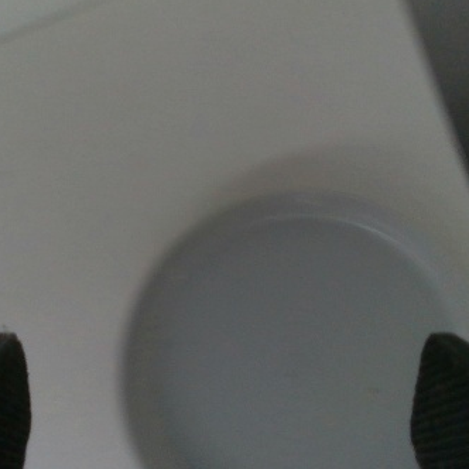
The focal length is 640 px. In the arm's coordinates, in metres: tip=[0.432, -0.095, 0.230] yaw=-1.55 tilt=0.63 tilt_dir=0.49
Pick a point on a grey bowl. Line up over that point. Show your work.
Grey bowl: pixel (291, 336)
Where the gripper would land: (337, 357)
Offset right in the picture ≈ -0.024 m
Offset up in the picture ≈ 0.010 m
Picture right, in the arm's axes = (cos(yaw), sin(yaw)) = (cos(-1.55), sin(-1.55)) = (0.021, -1.000)
Picture up, in the arm's axes = (-sin(yaw), cos(yaw)) = (1.000, 0.021)
Move = offset right × picture right + offset up × picture up = -0.024 × (0.021, -1.000) + 0.010 × (1.000, 0.021) = (0.009, 0.024) m
Target = tip + move = (0.432, -0.095) + (0.009, 0.024) = (0.441, -0.071) m
Distance to move = √(0.009² + 0.024²) = 0.026 m
Lined up before the move (within 0.02 m)? 0.026 ≥ 0.02, so no
